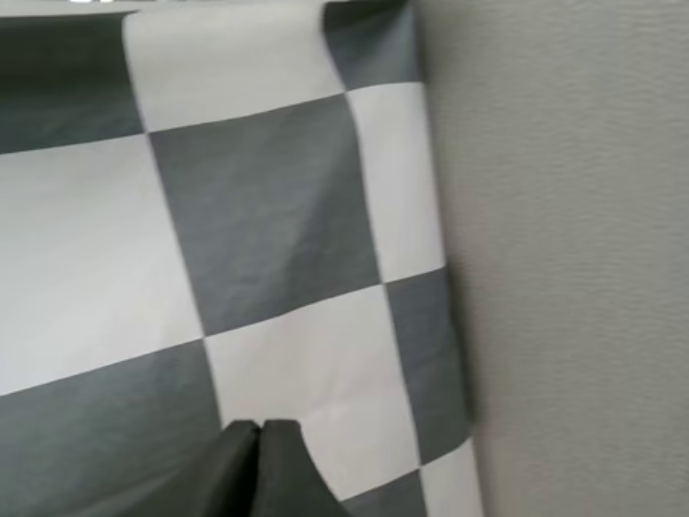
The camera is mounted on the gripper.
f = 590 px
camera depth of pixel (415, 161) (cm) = 49.7
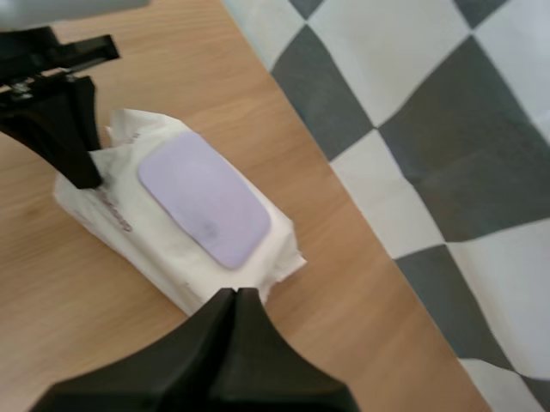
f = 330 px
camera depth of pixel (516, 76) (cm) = 23.8
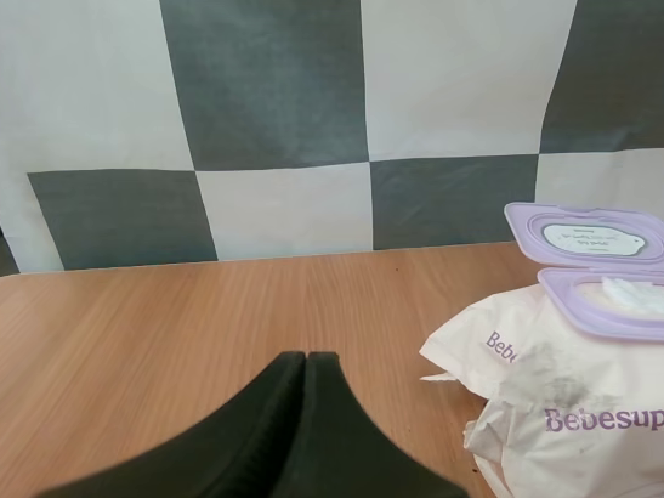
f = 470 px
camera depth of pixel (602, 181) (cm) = 42.0
